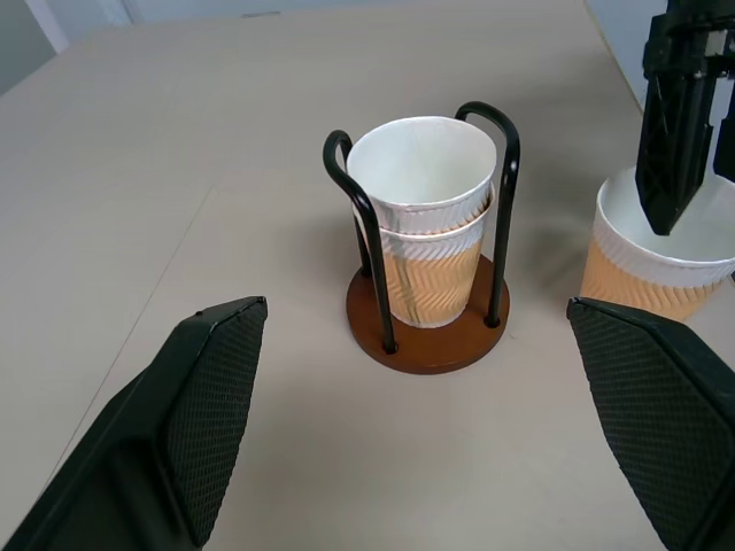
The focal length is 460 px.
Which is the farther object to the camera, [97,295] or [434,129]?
[97,295]

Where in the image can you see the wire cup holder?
(425, 333)

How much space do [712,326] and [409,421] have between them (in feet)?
0.61

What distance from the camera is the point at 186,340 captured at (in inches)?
2.88

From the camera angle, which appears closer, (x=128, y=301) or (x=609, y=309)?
(x=609, y=309)

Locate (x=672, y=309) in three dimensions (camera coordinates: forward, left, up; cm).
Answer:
(21.4, -14.6, -1.4)

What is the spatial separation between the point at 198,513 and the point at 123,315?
11.53 inches

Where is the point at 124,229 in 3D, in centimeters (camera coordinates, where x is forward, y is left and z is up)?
(38.2, 20.8, 4.3)

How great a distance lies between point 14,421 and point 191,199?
21.1 cm

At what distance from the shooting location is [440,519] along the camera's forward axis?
0.703 ft

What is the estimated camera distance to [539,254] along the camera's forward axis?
1.028 feet

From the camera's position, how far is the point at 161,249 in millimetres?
360

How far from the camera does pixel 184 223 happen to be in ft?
1.24

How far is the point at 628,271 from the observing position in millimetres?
212

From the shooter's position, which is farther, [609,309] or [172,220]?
[172,220]

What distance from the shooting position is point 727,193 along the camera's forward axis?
220 millimetres

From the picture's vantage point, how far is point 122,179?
430 mm

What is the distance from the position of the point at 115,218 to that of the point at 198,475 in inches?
15.27
